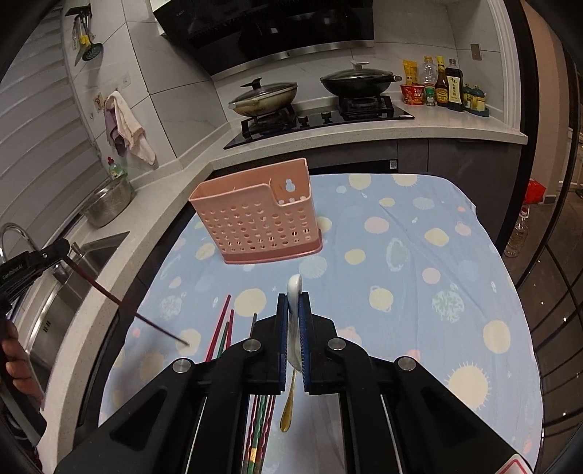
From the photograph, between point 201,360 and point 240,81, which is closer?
point 201,360

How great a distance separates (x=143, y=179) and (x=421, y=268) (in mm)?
1076

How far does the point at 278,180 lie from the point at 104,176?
3.429 ft

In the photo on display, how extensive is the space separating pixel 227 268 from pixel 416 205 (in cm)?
38.7

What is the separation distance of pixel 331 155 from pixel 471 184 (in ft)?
1.972

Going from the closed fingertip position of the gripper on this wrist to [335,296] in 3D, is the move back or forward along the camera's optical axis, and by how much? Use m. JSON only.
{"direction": "forward", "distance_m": 0.177}

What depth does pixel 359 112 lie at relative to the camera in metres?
0.775

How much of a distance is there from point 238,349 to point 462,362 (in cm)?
26.8

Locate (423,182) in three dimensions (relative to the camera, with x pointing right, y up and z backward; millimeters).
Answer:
(298, 142, -442)

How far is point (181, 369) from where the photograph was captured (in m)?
0.062

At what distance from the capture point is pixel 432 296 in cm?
26.3

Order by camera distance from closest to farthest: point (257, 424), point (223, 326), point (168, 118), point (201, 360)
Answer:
point (257, 424)
point (201, 360)
point (223, 326)
point (168, 118)

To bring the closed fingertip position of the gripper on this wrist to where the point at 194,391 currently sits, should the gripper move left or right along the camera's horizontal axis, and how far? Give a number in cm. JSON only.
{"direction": "left", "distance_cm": 3.5}

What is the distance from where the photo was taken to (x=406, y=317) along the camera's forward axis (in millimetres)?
254

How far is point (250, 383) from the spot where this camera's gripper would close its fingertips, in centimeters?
6.7

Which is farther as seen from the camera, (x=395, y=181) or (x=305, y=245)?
(x=395, y=181)

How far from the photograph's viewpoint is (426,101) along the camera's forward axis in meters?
0.808

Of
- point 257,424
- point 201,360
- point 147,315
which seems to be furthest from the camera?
point 147,315

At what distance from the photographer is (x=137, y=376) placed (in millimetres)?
262

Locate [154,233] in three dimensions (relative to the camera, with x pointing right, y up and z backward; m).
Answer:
(-0.354, 0.030, -0.502)

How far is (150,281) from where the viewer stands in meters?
0.488

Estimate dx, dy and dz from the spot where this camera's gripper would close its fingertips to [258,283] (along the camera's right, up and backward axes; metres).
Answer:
(-0.057, -0.025, -0.230)

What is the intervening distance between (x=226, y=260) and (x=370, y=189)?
336 millimetres

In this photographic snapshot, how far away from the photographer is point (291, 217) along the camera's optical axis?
33.3 cm

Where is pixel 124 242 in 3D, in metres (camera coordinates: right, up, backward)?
(-0.453, 0.008, -0.485)

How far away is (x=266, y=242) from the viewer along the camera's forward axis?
0.365 metres
